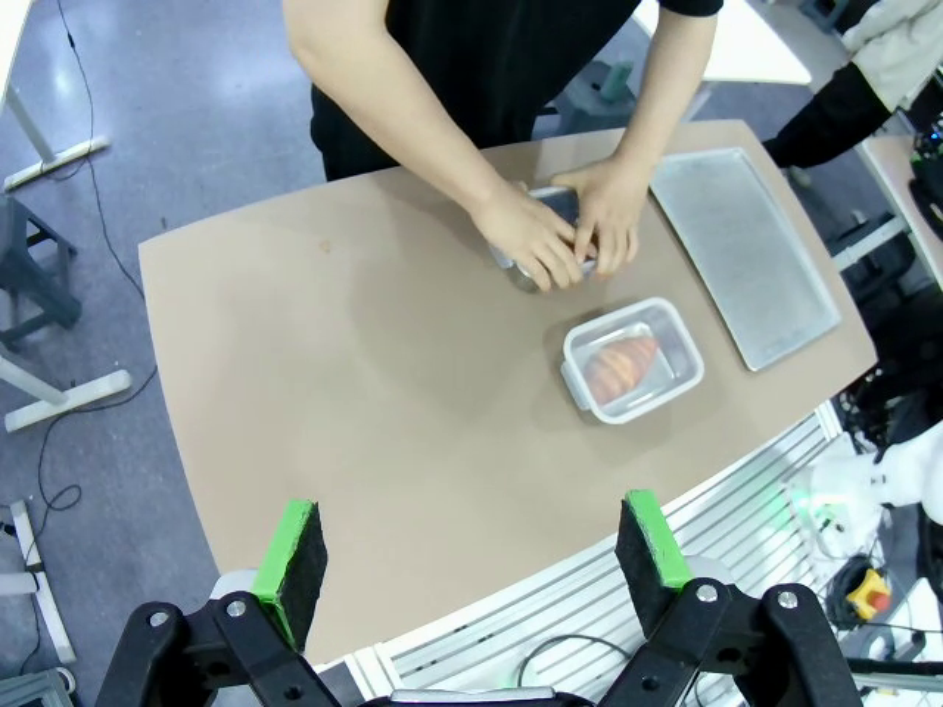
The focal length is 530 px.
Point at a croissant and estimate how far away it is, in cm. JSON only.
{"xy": [616, 368], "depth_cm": 67.6}
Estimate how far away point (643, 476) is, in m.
0.685
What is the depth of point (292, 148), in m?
1.728
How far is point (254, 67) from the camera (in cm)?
181.5
